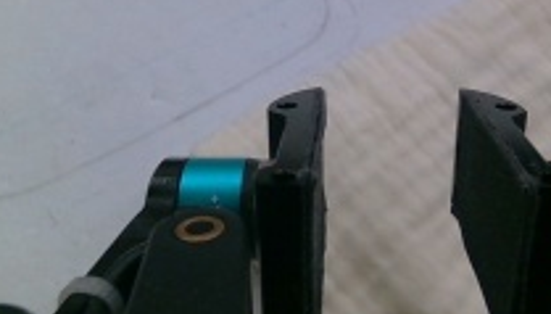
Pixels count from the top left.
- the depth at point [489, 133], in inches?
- It's 3 inches away.
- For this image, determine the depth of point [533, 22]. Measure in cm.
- Looks like 20 centimetres.
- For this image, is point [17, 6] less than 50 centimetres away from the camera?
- yes
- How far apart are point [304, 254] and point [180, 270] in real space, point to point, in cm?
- Close to 2 centimetres.
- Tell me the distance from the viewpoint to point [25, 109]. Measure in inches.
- The depth is 7 inches.
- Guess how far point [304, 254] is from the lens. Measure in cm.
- Looks like 8 centimetres.
